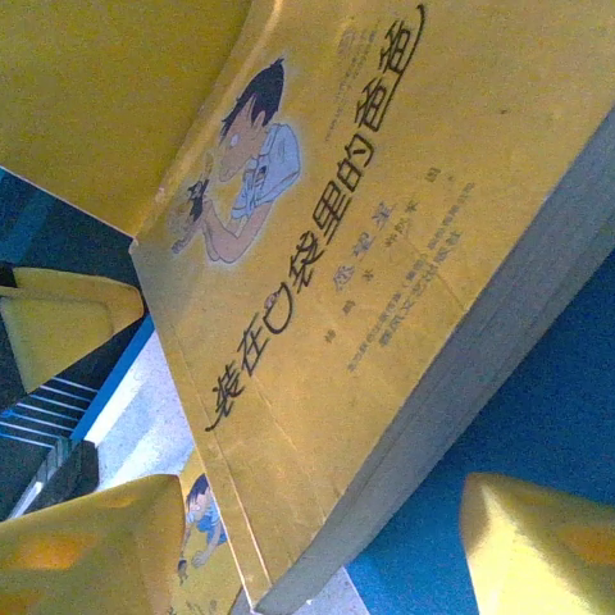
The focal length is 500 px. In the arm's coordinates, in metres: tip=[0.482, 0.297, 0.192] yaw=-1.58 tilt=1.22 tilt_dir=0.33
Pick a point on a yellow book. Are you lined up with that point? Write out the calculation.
Yellow book: at (399, 180)
Spot straight below the gripper: (421, 528)
Offset right in the image ~ 0.025 m (as if seen from straight overhead; perspective puts the point's pixel left of the landing spot)
Offset up in the image ~ 0.069 m
Image right, in the arm's axes = (cos(yaw), sin(yaw)) = (cos(-1.58), sin(-1.58)) = (-0.009, -1.000)
Image up, in the arm's axes = (-sin(yaw), cos(yaw)) = (1.000, -0.009)
Move = offset right * image right + offset up * image up = 0.025 * (-0.009, -1.000) + 0.069 * (1.000, -0.009) = (0.069, -0.026) m
New position = tip + move = (0.482, 0.297) + (0.069, -0.026) = (0.551, 0.271) m
Length of the move = sqrt(0.069**2 + (-0.026)**2) = 0.074 m
Lined up (within 0.02 m)? 0.074 >= 0.02, so no
